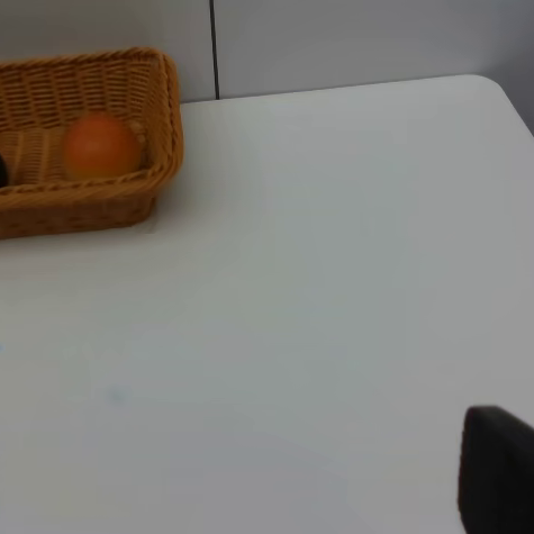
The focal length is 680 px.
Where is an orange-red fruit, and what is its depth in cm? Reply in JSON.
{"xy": [102, 148], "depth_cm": 54.1}
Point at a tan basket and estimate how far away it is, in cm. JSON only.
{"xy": [19, 103], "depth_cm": 62.9}
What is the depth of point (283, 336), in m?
0.47
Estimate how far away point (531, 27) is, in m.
0.64
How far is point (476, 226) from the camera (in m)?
0.53
